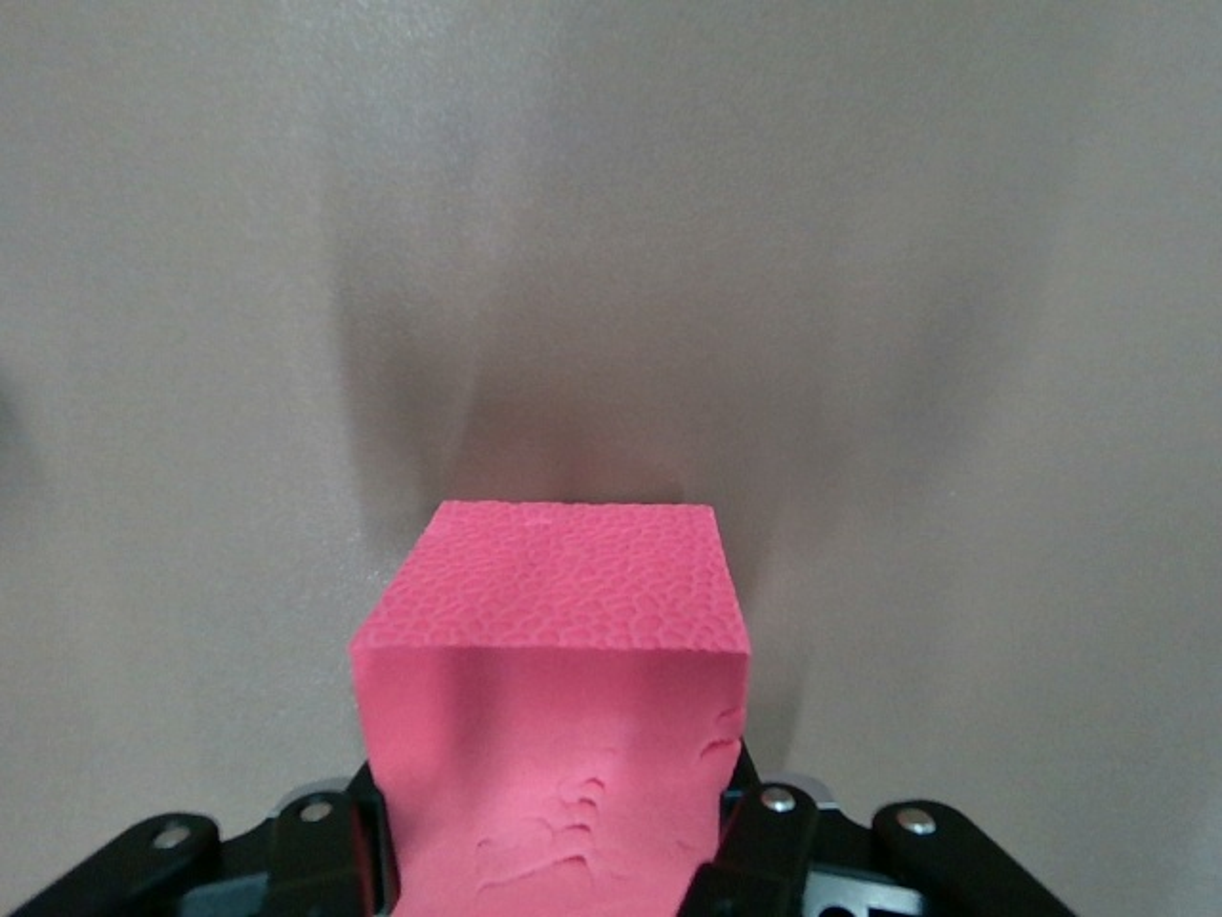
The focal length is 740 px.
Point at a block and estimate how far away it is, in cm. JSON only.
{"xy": [554, 654], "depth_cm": 11.0}
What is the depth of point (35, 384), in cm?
15.1
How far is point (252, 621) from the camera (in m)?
0.171
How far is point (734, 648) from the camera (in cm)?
11.1
